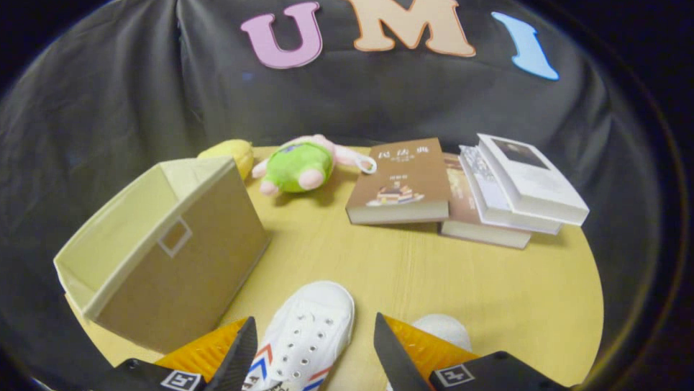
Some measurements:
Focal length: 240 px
Where along the depth axis is the brown book at [401, 181], counting from the camera? A rough figure will do.
418 mm

Where along the depth axis is the beige fabric storage box at [167, 250], counting from the camera? A rough figure will do.
182 mm

Where along the depth axis is the wooden table at [462, 286], counting from the camera? A rough figure will do.
279 mm

Where along the depth axis is the point at [368, 369], counting from the camera? A rough figure will do.
192 mm

Where along the depth axis is the point at [433, 263], counting from the camera? A rough figure will do.
319 mm

Where along the depth axis is the point at [270, 91], counting from the camera? A rough figure will do.
776 mm

If I'm looking through this camera, how far away is the point at [432, 201]? A rough figure will do.
340 mm

Straight-line distance, the wooden table at [462, 286] to the brown book at [401, 181]? A rough figure will do.
226 mm

